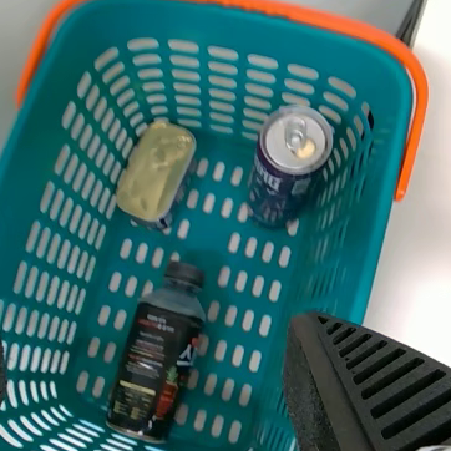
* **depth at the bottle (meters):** 0.433
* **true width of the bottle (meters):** 0.062
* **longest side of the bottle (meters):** 0.162
